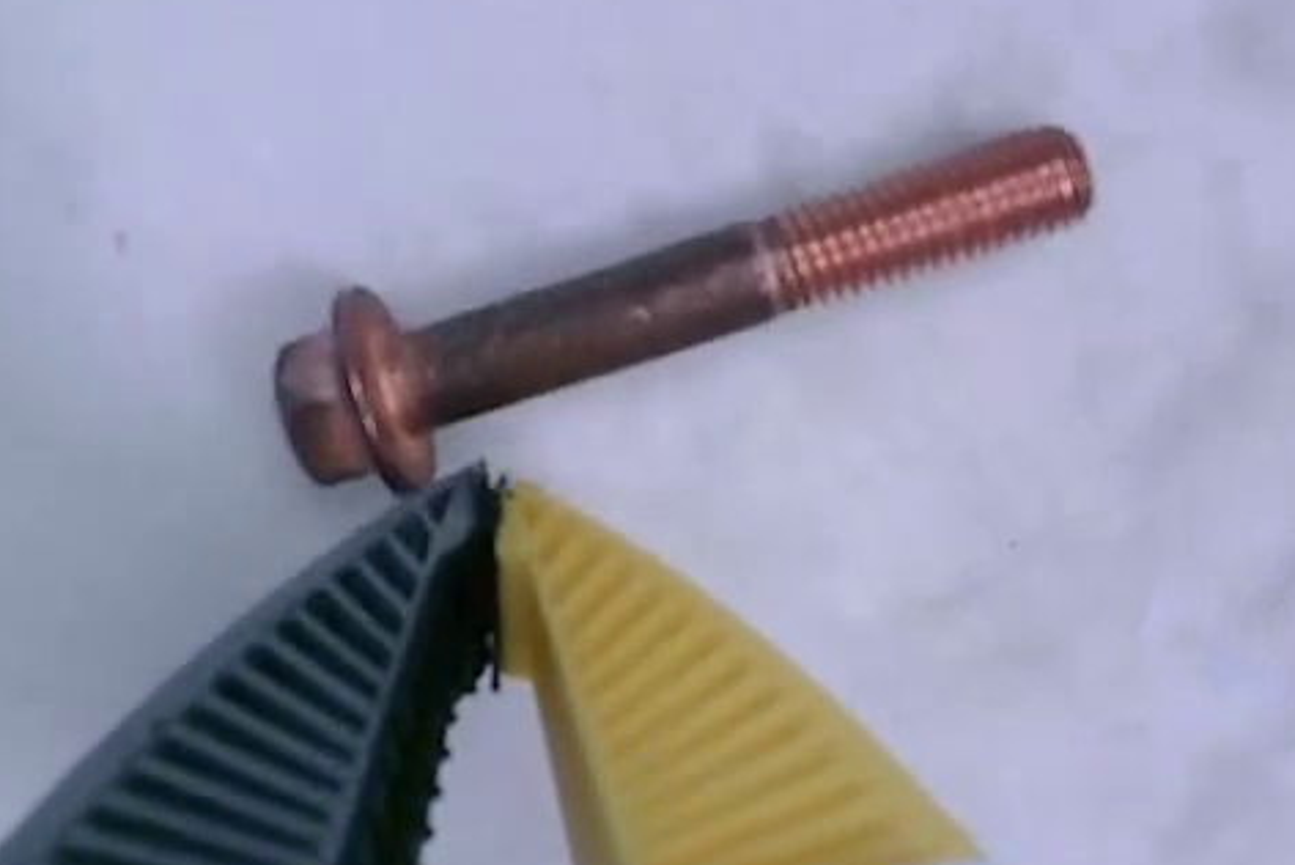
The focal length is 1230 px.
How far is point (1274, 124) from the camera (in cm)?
11.4
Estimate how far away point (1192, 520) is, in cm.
12.7
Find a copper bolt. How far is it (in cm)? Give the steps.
Pixel: (665, 297)
Edge pixels: (282, 413), (1021, 237)
Apparent size = sqrt((1021 - 282)^2 + (413 - 237)^2) = 760 px
Physical size ≈ 7.2 cm
Distance from the camera = focal length * physical size / apparent size = 1230 * 7.2 / 760 = 11.7 cm
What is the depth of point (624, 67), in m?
0.116
